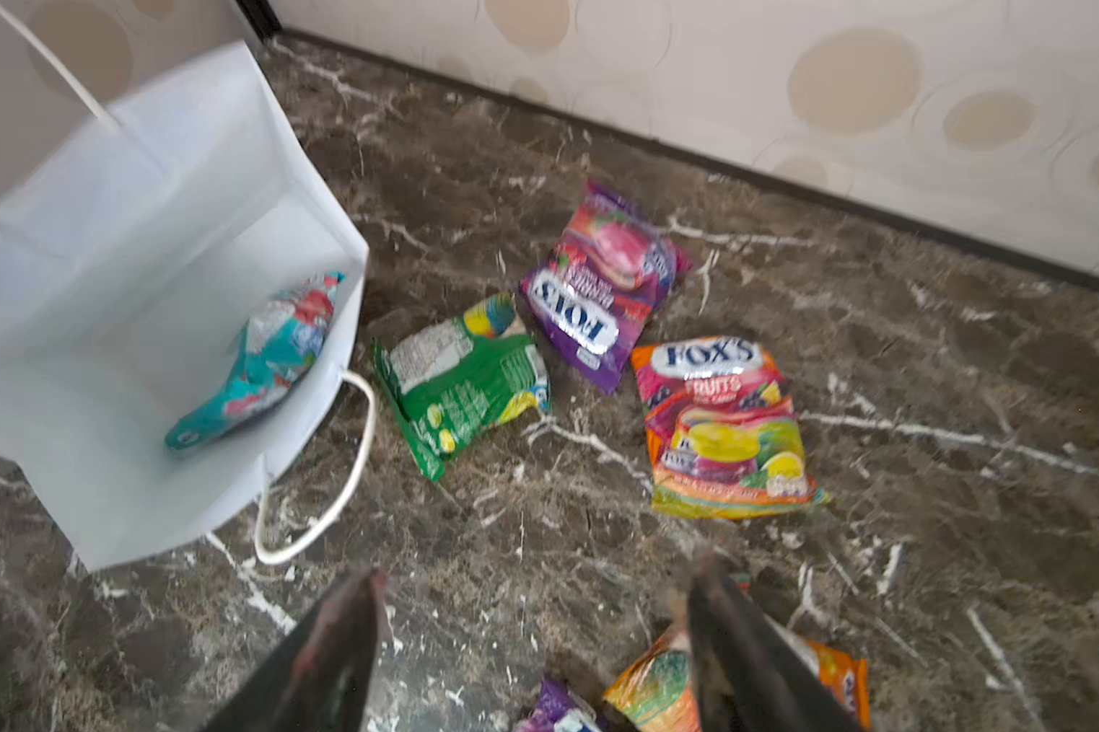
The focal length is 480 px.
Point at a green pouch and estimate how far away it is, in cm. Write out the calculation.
Location: (465, 384)
Opposite edges: (397, 419), (541, 355)
Size in pixels = sqrt((541 - 397)**2 + (419 - 355)**2) = 158 px
Actual size ~ 13.2 cm
Distance = focal length * actual size / size in pixels = 480 * 13.2 / 158 = 40.1 cm
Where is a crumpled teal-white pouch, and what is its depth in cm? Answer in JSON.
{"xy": [265, 358], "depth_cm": 31.5}
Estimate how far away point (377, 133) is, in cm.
60.5
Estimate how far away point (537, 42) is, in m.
0.56
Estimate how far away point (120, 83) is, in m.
0.61
